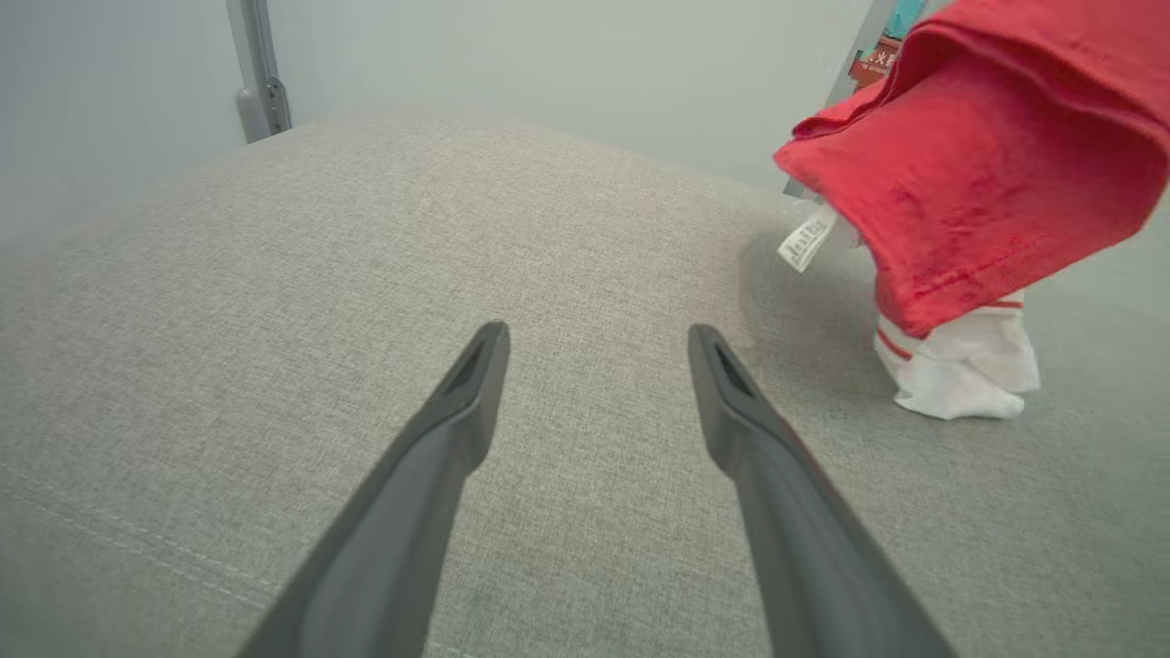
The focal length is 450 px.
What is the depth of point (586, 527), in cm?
17.4
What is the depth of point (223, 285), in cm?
22.4
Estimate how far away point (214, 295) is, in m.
0.22
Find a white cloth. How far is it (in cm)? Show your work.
Position in the image: (961, 371)
Edges: (890, 375), (1034, 355)
Apparent size = √((1034 − 890)² + (375 − 355)²) = 145 px
Actual size ≈ 7.4 cm
Distance = focal length × actual size ÷ apparent size = 450 × 7.4 ÷ 145 = 23.0 cm
